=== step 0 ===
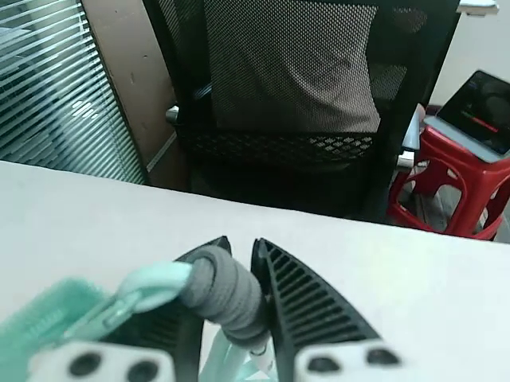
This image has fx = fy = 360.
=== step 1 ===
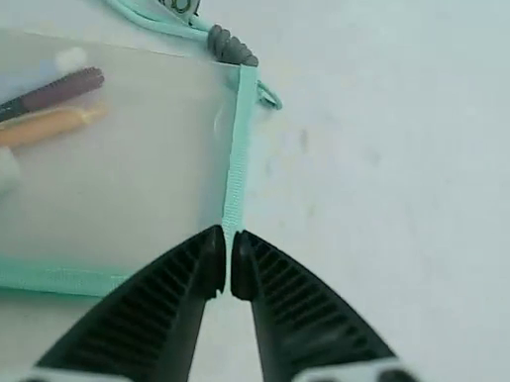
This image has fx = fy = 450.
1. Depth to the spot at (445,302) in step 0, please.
337 millimetres
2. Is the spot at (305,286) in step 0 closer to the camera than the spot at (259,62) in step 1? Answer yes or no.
Yes
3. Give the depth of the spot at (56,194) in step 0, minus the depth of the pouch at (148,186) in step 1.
183 millimetres
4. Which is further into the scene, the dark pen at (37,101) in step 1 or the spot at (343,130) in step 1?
The spot at (343,130) in step 1
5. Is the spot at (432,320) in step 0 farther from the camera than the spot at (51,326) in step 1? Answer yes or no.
Yes
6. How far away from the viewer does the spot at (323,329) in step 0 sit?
88 millimetres
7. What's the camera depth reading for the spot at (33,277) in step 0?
350 millimetres
